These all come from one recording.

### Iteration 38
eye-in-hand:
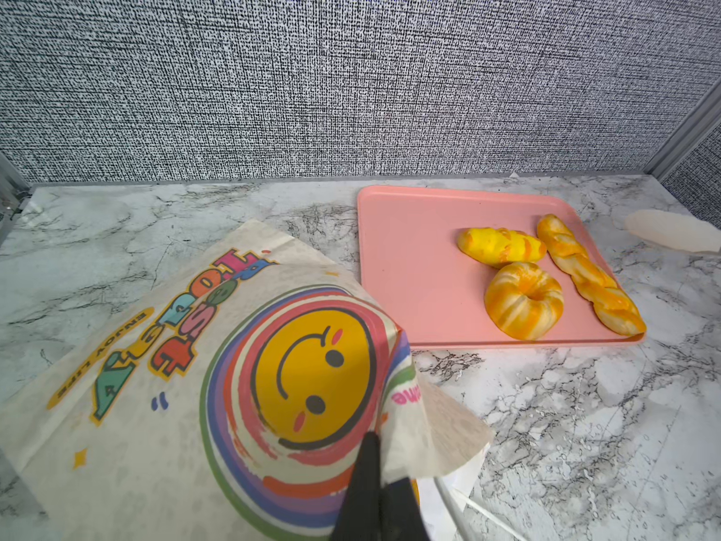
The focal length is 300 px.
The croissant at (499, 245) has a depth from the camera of 0.41 m.

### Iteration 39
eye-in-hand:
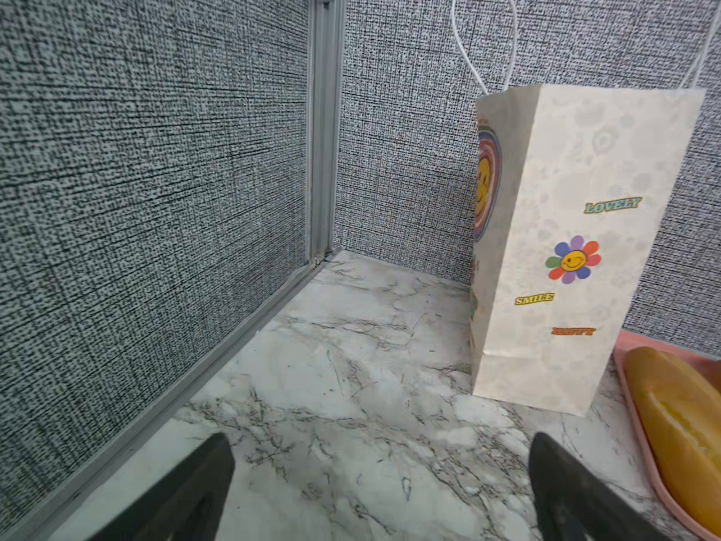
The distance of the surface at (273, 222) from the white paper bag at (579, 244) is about 0.40 m.
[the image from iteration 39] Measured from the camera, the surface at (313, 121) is 0.49 m away.
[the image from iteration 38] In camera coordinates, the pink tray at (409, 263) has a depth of 0.42 m.
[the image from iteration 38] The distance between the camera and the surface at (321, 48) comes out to 0.41 m.
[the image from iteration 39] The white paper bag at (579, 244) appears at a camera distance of 0.24 m.
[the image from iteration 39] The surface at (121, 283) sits 0.28 m from the camera.
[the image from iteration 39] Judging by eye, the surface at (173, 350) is 0.35 m from the camera.
